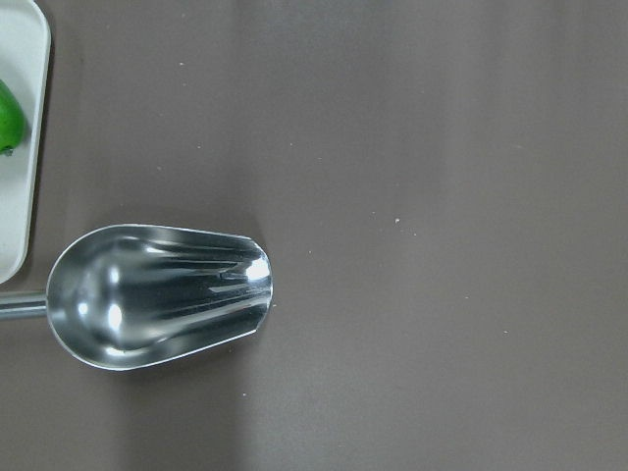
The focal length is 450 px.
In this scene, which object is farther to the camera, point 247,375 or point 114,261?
point 247,375

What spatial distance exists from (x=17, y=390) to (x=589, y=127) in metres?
0.48

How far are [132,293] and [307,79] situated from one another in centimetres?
20.3

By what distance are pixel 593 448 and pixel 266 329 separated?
0.27m

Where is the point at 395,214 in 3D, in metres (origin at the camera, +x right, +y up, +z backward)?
(0.062, 0.015, -0.348)

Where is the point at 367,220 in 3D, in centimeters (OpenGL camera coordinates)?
(4.0, 1.1, -34.7)

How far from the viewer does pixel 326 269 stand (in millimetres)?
346

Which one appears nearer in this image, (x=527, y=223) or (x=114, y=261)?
(x=114, y=261)

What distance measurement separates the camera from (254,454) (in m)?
0.34

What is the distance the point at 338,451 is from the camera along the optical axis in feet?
1.14

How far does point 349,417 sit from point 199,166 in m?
0.22

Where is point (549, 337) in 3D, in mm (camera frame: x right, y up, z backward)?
(182, -80, -351)

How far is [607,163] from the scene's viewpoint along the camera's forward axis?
0.35 meters

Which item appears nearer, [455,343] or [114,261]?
[114,261]

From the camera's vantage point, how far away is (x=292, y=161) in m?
0.34

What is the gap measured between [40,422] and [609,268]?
0.45m

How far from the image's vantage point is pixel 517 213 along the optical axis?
350 millimetres

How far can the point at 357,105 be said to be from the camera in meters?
0.35

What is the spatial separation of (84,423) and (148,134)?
0.22 meters

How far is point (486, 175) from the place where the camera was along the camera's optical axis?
0.35 metres

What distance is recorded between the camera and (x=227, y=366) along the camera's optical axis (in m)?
0.34
